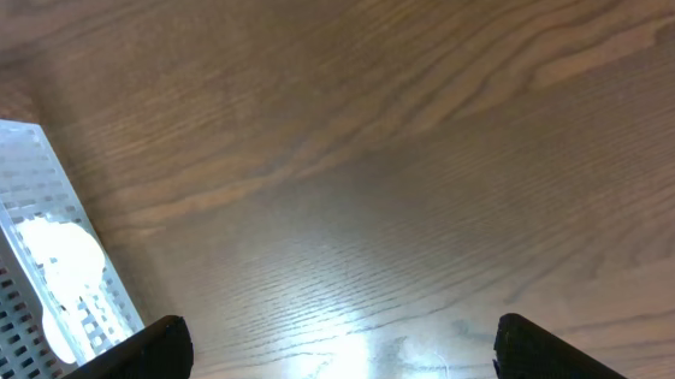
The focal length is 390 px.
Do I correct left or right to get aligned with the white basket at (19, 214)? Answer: From what I can see, left.
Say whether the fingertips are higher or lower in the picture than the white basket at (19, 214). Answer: The fingertips are lower in the picture.
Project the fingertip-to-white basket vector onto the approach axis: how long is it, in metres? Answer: Estimated 0.211 metres.
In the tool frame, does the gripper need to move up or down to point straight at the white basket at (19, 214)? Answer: Shift down.
